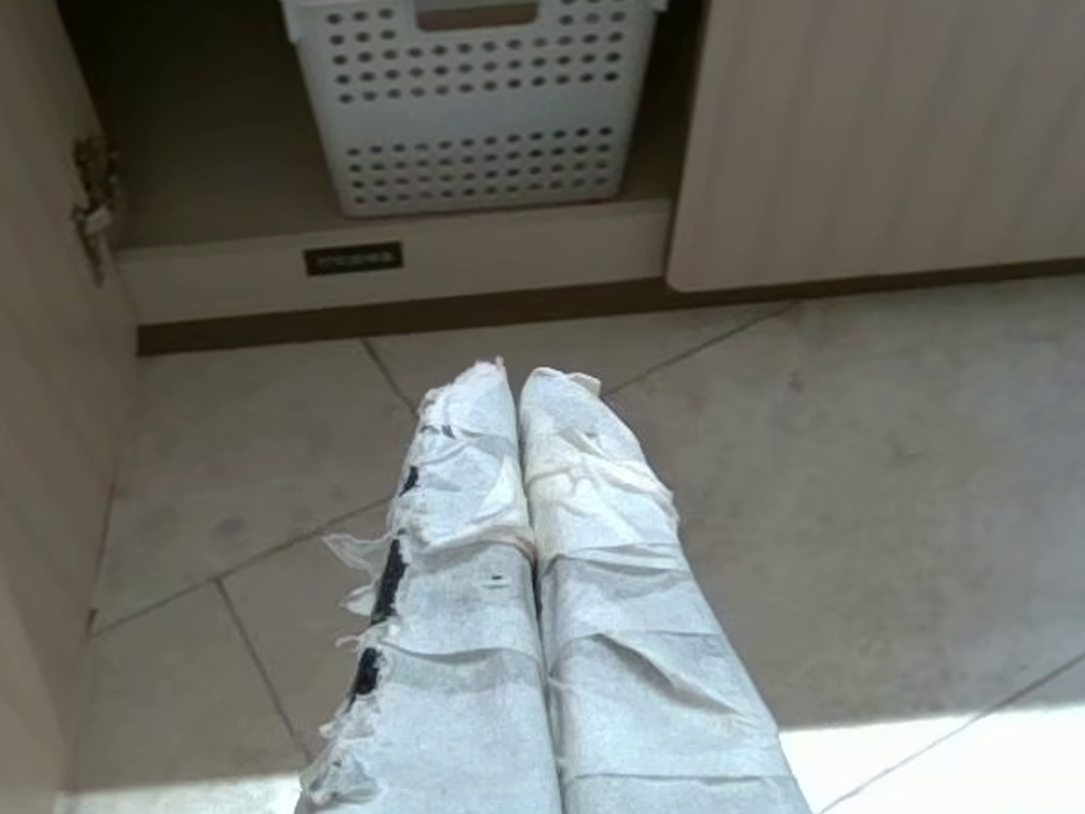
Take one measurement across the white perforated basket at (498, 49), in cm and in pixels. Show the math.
Real size ≈ 23.6 cm
Edge pixels: (309, 94), (663, 10)
Size in pixels = sqrt((663 - 309)^2 + (94 - 10)^2) = 364 px
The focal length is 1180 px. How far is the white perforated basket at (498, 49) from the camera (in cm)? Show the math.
Depth = focal length * real size / size in pixels = 1180 * 23.6 / 364 = 76.5 cm
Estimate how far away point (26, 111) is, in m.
0.679
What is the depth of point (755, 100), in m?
0.724
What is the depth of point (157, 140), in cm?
95.9
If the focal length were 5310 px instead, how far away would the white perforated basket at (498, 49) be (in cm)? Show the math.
Depth = focal length * real size / size in pixels = 5310 * 23.6 / 364 = 344.3 cm
